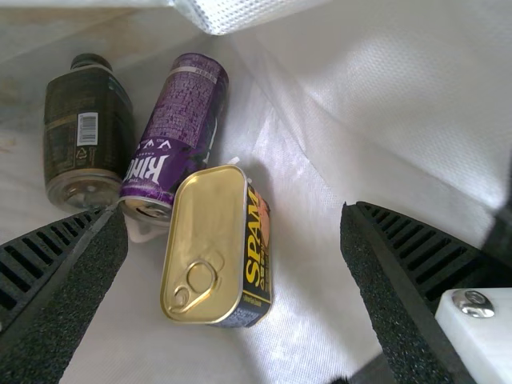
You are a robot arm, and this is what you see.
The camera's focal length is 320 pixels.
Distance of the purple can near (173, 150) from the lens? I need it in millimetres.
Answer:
236
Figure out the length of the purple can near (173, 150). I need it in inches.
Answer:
6.1
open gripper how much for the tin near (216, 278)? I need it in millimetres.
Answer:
68
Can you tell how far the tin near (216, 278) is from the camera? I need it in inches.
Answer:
7.3
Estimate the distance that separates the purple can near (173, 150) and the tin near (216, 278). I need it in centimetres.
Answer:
10.4
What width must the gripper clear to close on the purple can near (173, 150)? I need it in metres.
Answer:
0.055
